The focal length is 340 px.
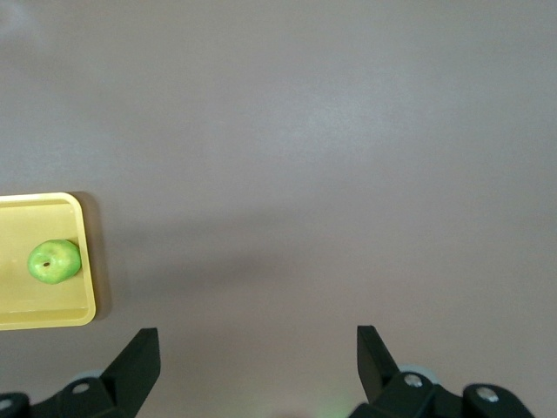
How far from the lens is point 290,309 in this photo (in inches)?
26.58

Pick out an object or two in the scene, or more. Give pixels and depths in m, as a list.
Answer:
- tray (43, 318): 0.670 m
- apple (55, 262): 0.602 m

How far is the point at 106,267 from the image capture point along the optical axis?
2.196ft

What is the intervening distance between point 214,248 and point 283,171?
0.20m

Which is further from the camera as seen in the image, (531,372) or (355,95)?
(531,372)

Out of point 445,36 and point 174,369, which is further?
point 174,369

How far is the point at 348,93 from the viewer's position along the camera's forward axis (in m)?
0.61

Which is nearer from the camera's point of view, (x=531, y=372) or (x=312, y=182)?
(x=312, y=182)

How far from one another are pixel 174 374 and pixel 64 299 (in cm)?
27.1

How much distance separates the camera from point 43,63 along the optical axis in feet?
2.01

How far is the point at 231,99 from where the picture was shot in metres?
0.62

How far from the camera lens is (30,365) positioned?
2.311 ft

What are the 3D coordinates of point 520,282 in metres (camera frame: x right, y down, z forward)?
(0.473, 0.142, 0.657)

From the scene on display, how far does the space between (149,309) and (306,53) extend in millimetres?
581

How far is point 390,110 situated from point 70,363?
0.82m

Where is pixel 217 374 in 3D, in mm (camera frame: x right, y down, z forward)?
(-133, 344, 700)

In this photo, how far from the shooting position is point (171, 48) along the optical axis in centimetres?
60.5

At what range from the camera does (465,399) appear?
9.7 cm
